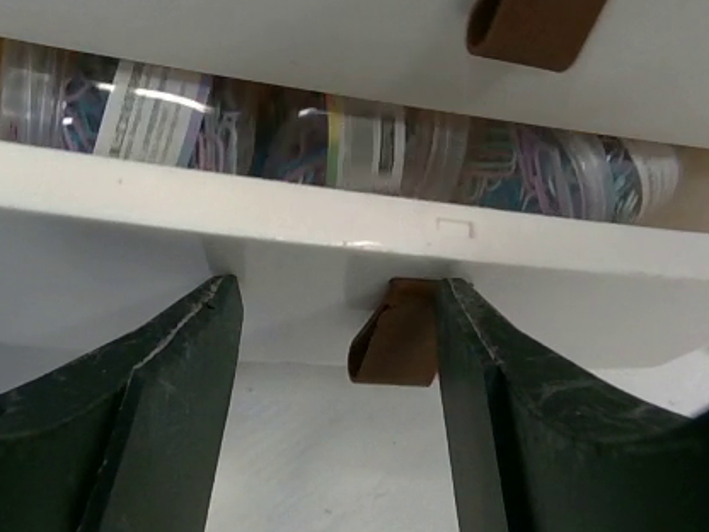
Q1. Find which of pixel (109,491) and the drawer located at (82,261) lies farther from the camera. Answer in a sentence.
A1. Between pixel (109,491) and the drawer located at (82,261), the more distant from the lens is the drawer located at (82,261).

Q2. From the camera's point of view, is pixel (91,370) more than 200 mm away? True or false?
A2. False

Q3. Need depth of pixel (7,162) from the camera. Answer in a sentence.
A3. Relative to the camera, pixel (7,162) sits at a depth of 121 mm.

Q4. If you stretched a string from the drawer located at (82,261) straight to pixel (263,304), how long would it be? Answer in a sentence.
A4. The distance from the drawer located at (82,261) to pixel (263,304) is 42 mm.

Q5. Check whether the distance from the camera to pixel (263,304) is below 300 mm. True or false?
A5. True

